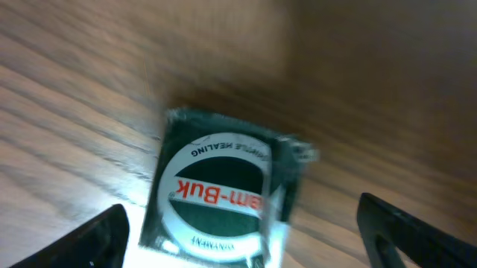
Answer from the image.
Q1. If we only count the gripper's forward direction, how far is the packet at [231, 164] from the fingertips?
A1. 0.013 metres

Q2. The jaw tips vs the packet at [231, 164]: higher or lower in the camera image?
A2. lower

